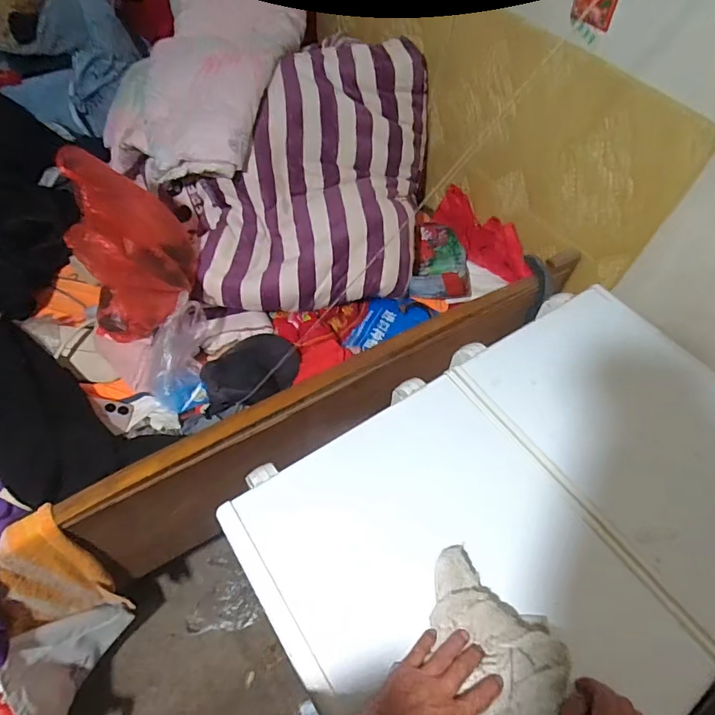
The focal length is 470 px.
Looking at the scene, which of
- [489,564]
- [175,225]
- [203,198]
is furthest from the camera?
[203,198]

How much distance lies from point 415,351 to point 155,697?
1110 millimetres

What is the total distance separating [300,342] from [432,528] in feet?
1.82

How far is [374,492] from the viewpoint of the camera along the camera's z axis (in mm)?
723

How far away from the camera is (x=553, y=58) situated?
967 millimetres

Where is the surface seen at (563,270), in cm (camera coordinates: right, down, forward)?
(51.0, -21.4, 116.5)

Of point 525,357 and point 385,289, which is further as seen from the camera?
point 385,289

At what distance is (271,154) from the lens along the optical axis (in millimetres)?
1184

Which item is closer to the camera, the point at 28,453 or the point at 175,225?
the point at 28,453

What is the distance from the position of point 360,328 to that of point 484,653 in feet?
2.50

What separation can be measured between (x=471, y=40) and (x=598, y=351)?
2.604ft

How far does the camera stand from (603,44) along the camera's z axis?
0.87m

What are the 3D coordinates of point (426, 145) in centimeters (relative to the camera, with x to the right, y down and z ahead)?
(19.9, -60.9, 135.2)

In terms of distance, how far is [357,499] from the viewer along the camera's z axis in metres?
0.71

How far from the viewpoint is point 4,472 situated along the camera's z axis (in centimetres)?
86.7

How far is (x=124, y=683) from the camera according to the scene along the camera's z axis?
1.22 m

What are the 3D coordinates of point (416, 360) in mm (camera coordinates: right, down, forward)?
(118, 7, 946)

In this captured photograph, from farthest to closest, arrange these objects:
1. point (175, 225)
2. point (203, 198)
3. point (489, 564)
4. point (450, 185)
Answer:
point (450, 185) → point (203, 198) → point (175, 225) → point (489, 564)

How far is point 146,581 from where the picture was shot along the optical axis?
1.28 meters

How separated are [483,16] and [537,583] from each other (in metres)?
1.13

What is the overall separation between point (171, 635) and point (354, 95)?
147.6cm

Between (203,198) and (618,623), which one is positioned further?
(203,198)

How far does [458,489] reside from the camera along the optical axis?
0.73 m
